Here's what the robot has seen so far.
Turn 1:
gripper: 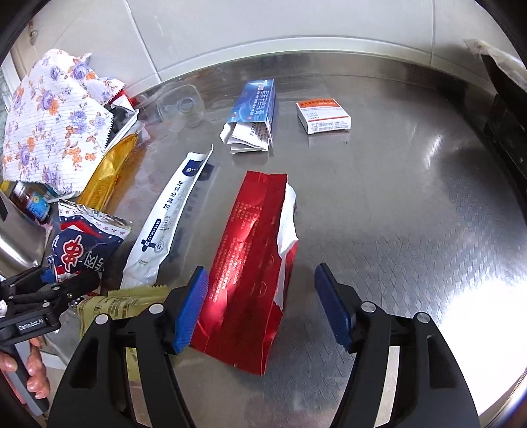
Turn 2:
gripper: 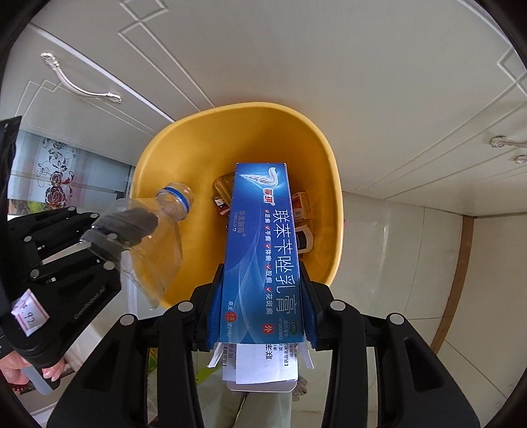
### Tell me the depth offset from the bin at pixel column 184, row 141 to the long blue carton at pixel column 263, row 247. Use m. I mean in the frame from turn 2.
-0.110 meters

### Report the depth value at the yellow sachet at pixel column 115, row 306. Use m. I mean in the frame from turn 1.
0.087 meters

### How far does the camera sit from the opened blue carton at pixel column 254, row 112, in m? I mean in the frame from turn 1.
0.195 meters

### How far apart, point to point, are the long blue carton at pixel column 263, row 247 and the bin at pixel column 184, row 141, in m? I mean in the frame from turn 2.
0.180 meters

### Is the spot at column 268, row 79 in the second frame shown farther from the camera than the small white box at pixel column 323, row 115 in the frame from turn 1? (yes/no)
no

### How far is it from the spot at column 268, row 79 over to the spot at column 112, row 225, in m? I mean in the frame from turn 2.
0.162 meters

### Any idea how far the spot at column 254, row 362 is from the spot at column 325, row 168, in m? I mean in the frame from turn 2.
0.154 meters

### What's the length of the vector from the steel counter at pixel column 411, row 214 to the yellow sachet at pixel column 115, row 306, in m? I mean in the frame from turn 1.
0.216 meters

